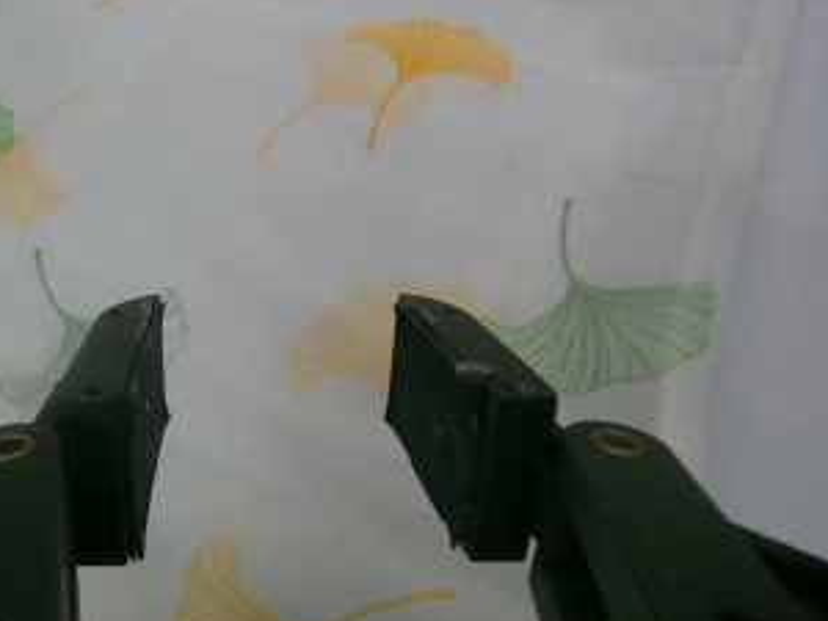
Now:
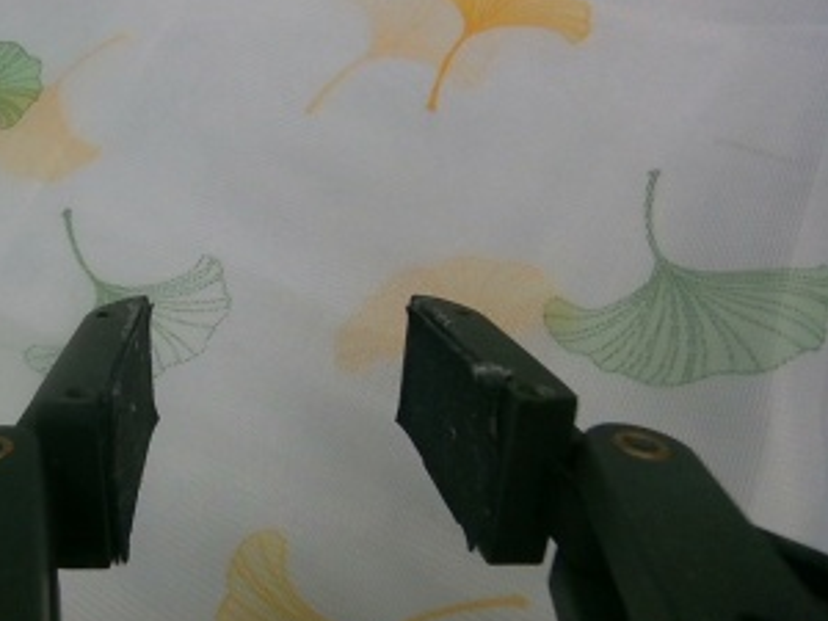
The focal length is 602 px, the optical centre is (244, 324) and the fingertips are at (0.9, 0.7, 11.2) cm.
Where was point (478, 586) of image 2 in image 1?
[410, 582]
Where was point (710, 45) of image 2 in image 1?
[614, 87]
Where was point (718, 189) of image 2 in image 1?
[622, 215]
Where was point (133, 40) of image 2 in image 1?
[99, 91]
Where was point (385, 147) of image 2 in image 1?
[328, 185]
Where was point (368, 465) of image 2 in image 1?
[315, 476]
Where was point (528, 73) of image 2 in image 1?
[456, 115]
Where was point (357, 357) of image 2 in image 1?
[304, 379]
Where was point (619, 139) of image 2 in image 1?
[537, 172]
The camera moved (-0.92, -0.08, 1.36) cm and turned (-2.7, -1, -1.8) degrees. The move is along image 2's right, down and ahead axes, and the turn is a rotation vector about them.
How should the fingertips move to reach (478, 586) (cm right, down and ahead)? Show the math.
In image 1: (410, 582)
Lens distortion: small
Without the rotation = (410, 582) rotated by (2.7, 1, 1.8) degrees = (410, 555)
Shift in x = 410 − 478 = -68 px
Pixels from centre = 410 − 244 = 166 px
Depth = (focal length × move right − pixels from centre × move ahead) ÷ shift = (602 × (-0.92) − 166 × 1.36) ÷ (-68) = (-553.84 − 225.76) ÷ (-68) = -779.6 ÷ (-68) = 11.5 cm
Right of the camera = (x − centre x) × depth ÷ focal length = (478 − 244) × 11.5 ÷ 602 = 4.5 cm
Down from the camera = (y − centre y) × depth ÷ focal length = (586 − 324) × 11.5 ÷ 602 = 5.0 cm
From the fingertips = (right, down, depth) − fingertips = (4.5, 5.0, 11.5) − (0.9, 0.7, 11.2) = (3.6, 4.3, 0.3) cm
Would the fingertips close on that exact spot? no
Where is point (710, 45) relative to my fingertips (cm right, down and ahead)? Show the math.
In image 1: (614, 87)
Lens distortion: small
Without the rotation = (614, 87) rotated by (2.7, 1, 1.8) degrees = (644, 63)
Shift in x = 644 − 710 = -66 px
Pixels from centre = 644 − 244 = 400 px
Depth = (focal length × move right − pixels from centre × move ahead) ÷ shift = (602 × (-0.92) − 400 × 1.36) ÷ (-66) = (-553.84 − 544) ÷ (-66) = -1097.84 ÷ (-66) = 16.6 cm
Right of the camera ≈ 13.0 cm
Down from the camera ≈ -7.8 cm
From the fingertips = (right, down, depth) − fingertips = (13.0, -7.8, 16.6) − (0.9, 0.7, 11.2) = (12.1, -8.5, 5.4) cm
Would the fingertips close on that exact spot? no
